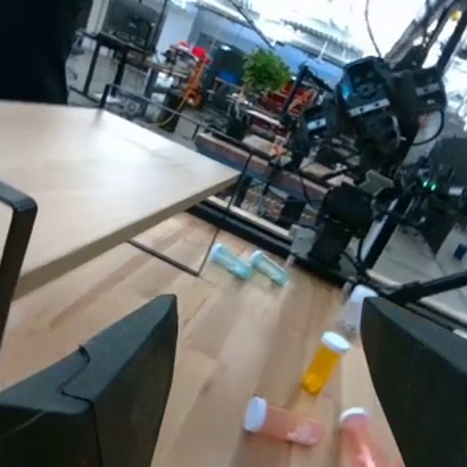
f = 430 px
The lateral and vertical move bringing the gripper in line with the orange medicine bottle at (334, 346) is 3.1 in to the right and 6.9 in down.
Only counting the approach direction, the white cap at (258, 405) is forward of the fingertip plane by 7.2 in.
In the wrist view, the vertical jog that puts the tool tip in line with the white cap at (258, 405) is 7.3 in down.
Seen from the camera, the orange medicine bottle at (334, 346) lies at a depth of 16.0 in.
